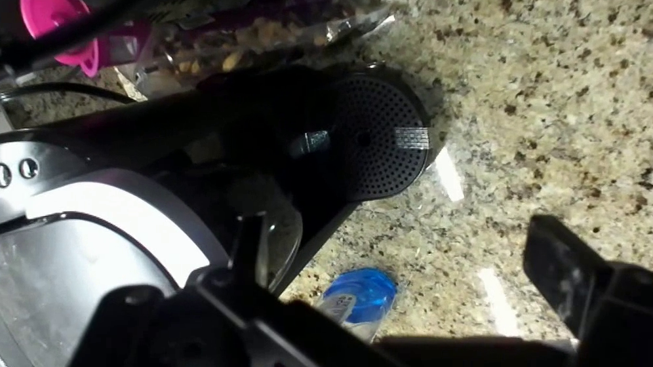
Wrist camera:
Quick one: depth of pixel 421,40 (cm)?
41.7 cm.

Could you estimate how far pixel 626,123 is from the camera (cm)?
37.0 cm.

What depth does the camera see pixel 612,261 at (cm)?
40.6 cm.

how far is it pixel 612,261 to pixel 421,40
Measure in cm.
24.2 cm.

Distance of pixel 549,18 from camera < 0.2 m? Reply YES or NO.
NO.

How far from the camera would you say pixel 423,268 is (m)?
0.495 m.

